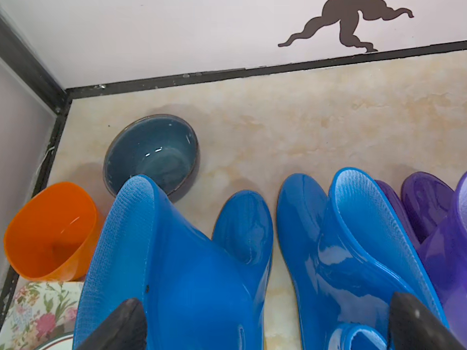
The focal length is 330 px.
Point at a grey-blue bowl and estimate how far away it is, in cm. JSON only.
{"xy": [154, 148], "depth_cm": 53.4}
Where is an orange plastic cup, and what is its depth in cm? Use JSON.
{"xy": [52, 233], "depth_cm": 48.6}
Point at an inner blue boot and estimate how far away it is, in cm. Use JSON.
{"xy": [197, 280], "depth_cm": 25.3}
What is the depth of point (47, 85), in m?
0.630
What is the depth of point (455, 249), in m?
0.197
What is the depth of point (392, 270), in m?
0.191
